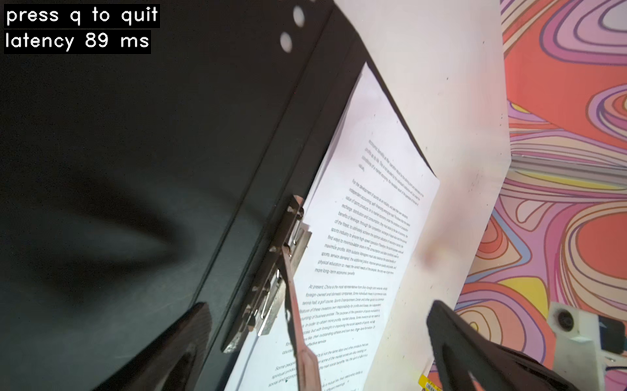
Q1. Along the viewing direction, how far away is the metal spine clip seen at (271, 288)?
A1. about 14.3 centimetres

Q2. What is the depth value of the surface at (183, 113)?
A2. about 9.2 centimetres

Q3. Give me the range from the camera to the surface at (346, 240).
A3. about 19.2 centimetres

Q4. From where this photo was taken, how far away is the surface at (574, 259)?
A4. about 55.8 centimetres

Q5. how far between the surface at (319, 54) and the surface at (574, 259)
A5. about 82.4 centimetres

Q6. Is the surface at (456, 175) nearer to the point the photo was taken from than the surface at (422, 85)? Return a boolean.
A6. false

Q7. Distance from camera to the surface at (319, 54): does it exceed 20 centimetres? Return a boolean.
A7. false

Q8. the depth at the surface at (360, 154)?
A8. about 17.5 centimetres

